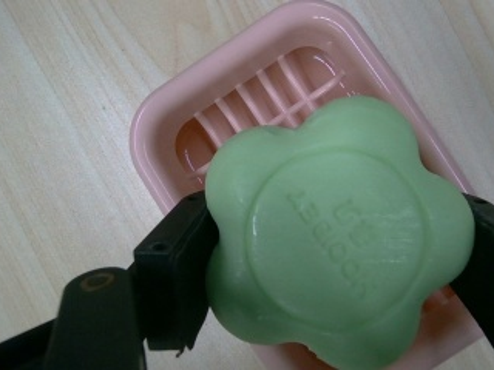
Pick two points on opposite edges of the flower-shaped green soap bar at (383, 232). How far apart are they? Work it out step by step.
Actual size ≈ 5.7 cm
Opposite edges: (222, 234), (473, 231)
Size in pixels = sqrt((473 - 222)^2 + (234 - 231)^2) = 251 px
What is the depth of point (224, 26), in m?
0.138
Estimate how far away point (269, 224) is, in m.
0.071
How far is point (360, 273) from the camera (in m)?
0.070
